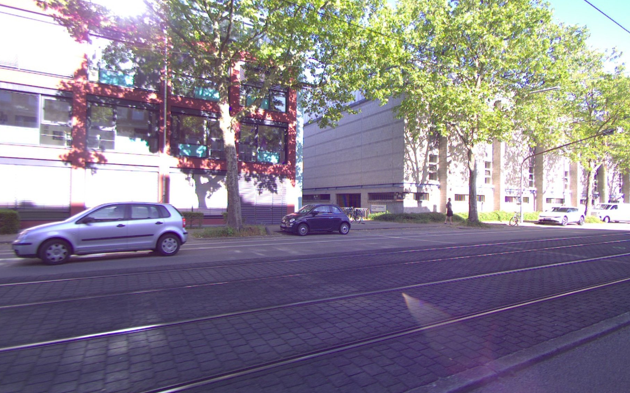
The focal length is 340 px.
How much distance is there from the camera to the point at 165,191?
18.3 meters

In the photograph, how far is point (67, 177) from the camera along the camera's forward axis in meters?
16.3

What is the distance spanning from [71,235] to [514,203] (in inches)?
1467

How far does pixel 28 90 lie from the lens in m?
15.6

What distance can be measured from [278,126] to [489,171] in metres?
22.1

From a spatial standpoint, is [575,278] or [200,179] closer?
[575,278]

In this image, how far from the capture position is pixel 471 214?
77.3 ft

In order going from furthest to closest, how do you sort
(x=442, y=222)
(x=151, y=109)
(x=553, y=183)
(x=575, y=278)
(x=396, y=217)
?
(x=553, y=183), (x=396, y=217), (x=442, y=222), (x=151, y=109), (x=575, y=278)

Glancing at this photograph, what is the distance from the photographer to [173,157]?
18470mm

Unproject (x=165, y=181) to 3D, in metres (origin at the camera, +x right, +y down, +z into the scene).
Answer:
(-7.97, -0.80, 18.26)

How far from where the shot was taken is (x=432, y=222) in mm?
23027

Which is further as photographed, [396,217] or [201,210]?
[396,217]

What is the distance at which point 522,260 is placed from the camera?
8.01 meters

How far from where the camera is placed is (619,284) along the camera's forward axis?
5.86m

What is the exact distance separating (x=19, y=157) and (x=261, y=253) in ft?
44.2

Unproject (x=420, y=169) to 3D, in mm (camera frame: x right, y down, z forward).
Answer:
(8663, -2154, 27815)

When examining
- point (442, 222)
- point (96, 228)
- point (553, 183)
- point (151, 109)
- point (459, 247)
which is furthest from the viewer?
point (553, 183)

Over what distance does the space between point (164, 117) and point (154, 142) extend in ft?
14.1

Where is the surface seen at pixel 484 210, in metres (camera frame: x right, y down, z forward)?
(14.96, 1.22, 29.81)

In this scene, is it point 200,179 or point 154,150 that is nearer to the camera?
point 200,179

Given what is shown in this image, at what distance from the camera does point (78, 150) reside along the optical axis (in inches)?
644

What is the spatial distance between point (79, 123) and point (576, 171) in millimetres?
48185

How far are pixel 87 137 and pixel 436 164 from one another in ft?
81.3
